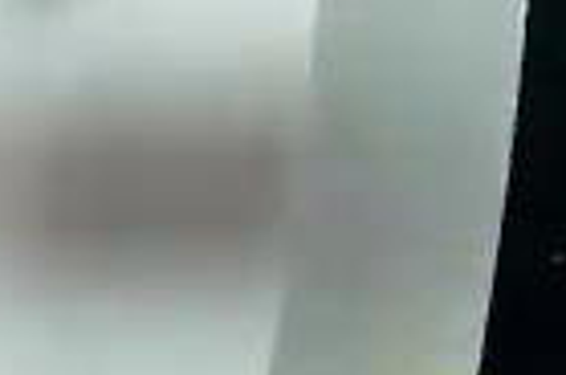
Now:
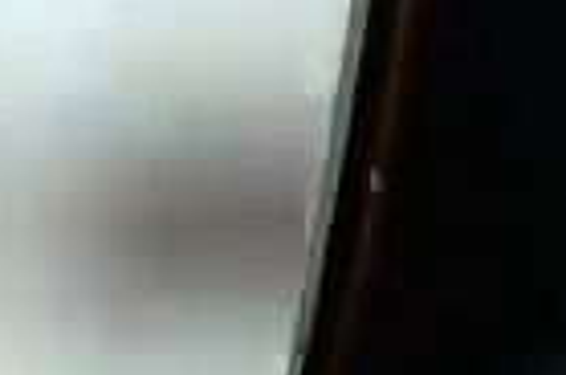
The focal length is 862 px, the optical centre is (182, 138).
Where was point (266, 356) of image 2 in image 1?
moved
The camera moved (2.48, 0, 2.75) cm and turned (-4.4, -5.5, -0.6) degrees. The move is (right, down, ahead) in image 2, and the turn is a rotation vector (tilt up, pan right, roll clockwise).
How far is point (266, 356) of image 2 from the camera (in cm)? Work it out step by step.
In image 1: it moved, so can't triangulate
Estimated depth: about 9.4 cm
